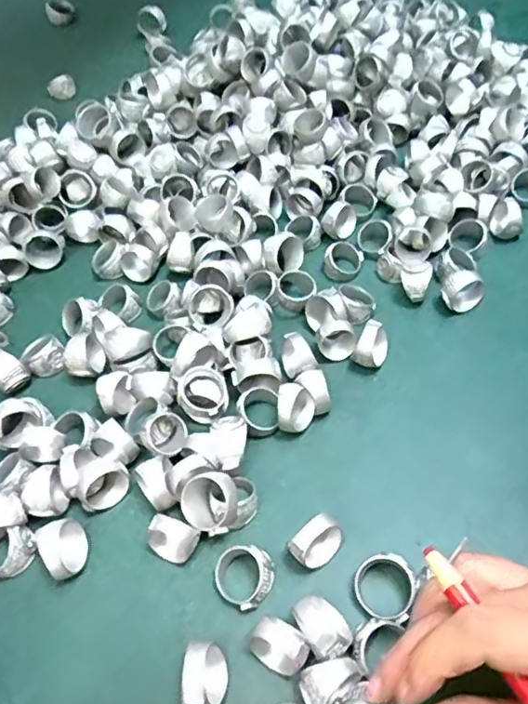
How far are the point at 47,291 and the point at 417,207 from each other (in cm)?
25.7

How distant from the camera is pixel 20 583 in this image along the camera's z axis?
293 millimetres

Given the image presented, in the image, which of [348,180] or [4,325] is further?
[348,180]

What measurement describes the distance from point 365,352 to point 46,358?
0.190m

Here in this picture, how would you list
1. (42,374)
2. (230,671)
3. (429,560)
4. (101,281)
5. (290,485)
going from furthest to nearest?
(101,281), (42,374), (290,485), (230,671), (429,560)

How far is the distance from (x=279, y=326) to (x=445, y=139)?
195mm

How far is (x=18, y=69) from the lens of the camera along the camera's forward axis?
59.7 cm

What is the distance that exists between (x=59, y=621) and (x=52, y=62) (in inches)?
21.11

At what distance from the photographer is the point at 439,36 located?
484 mm

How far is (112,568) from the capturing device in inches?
11.52

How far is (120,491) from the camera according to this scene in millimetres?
308

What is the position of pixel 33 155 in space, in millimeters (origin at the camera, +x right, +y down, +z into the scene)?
(-171, -145, 445)

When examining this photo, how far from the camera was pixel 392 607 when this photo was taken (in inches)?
10.43

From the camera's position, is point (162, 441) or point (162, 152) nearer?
point (162, 441)

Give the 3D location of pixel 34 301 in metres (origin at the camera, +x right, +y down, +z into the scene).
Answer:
(-0.157, -0.034, 0.410)

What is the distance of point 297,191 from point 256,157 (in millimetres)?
41

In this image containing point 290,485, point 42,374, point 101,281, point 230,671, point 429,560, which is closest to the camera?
point 429,560

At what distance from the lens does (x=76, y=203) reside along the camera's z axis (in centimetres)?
44.4

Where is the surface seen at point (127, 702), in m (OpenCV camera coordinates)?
(-0.059, 0.152, 0.258)

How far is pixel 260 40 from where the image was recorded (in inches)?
17.36

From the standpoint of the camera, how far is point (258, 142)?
421 mm

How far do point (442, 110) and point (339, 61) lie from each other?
8.7 cm

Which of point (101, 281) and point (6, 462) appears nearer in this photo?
point (6, 462)
